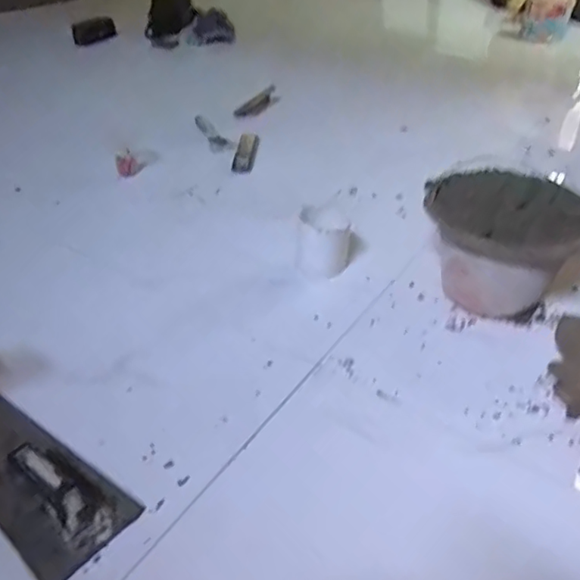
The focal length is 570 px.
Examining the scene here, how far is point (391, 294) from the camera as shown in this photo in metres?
0.931

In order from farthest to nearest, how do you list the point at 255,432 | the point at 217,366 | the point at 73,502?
the point at 217,366
the point at 255,432
the point at 73,502

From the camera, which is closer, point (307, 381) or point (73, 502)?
point (73, 502)

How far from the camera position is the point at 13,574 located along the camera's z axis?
22.07 inches

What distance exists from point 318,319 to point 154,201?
0.503 metres

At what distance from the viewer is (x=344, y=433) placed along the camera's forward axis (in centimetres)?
70.5

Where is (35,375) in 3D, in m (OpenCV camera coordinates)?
(-0.337, 0.113, 0.758)

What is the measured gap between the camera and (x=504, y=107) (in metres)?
2.448

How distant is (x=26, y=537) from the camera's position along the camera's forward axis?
22.86 inches

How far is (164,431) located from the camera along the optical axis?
0.709m

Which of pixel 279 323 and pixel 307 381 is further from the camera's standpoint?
pixel 279 323

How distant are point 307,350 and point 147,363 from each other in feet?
0.748

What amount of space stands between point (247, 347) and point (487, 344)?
354mm

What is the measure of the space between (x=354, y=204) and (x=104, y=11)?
5.049 ft

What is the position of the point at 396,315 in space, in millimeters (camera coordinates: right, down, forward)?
(167, 40, 897)

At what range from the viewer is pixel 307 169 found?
4.121ft

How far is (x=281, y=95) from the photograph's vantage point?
1612mm

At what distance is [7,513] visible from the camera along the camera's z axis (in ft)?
1.941

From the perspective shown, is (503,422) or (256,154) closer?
(503,422)

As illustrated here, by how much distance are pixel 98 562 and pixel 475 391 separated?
50.3 centimetres

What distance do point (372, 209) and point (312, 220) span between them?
261 millimetres

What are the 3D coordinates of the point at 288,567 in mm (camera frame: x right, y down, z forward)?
(-1, 279, 574)

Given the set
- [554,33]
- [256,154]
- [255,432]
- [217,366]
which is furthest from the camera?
[554,33]
